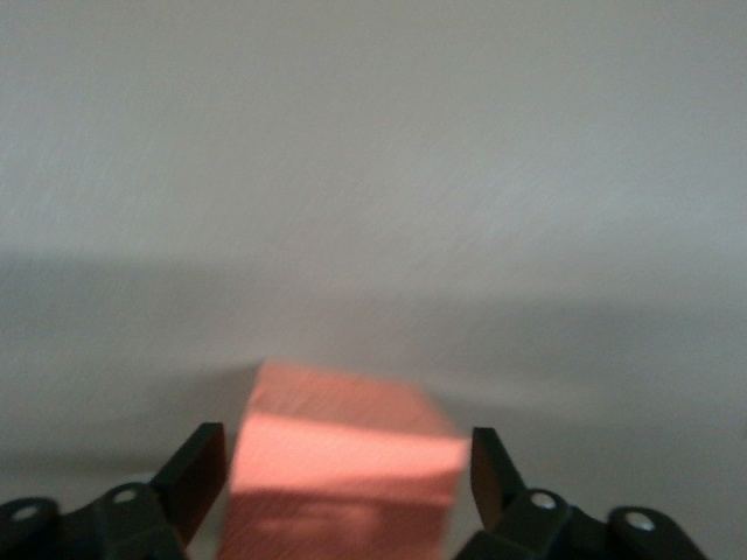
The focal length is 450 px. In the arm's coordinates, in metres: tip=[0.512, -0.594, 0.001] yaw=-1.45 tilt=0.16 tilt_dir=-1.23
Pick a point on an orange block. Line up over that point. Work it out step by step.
Orange block: pixel (339, 466)
Spot straight below the gripper: (348, 455)
Gap right in the image ≈ -0.005 m
Gap up in the image ≈ 0.014 m, after correcting for the viewing angle (in raw pixels, the point is below the landing spot)
Image right, in the arm's axes = (cos(yaw), sin(yaw)) = (cos(-1.45), sin(-1.45)) = (0.121, -0.993)
Image up, in the arm's axes = (-sin(yaw), cos(yaw)) = (0.993, 0.121)
Move = gap right × image right + gap up × image up = -0.005 × (0.121, -0.993) + 0.014 × (0.993, 0.121) = (0.013, 0.007) m
Target = tip + move = (0.512, -0.594) + (0.013, 0.007) = (0.525, -0.587) m
Distance to move = √(0.013² + 0.007²) = 0.015 m
Lined up already (within 0.02 m)? 0.015 < 0.02, so yes
